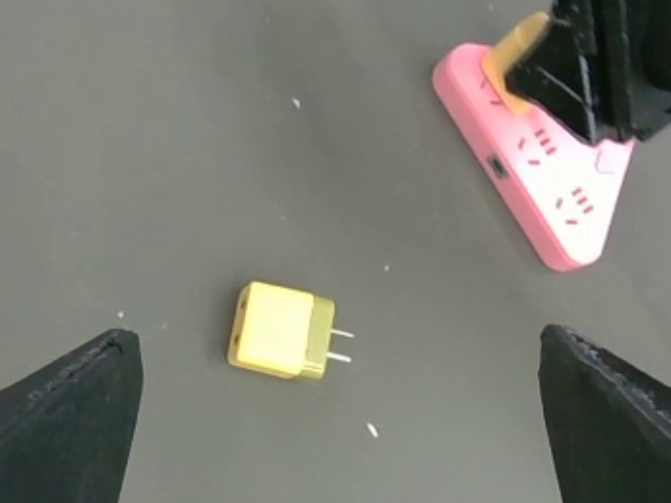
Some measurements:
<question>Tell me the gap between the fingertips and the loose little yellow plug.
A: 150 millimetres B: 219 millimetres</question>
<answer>B</answer>
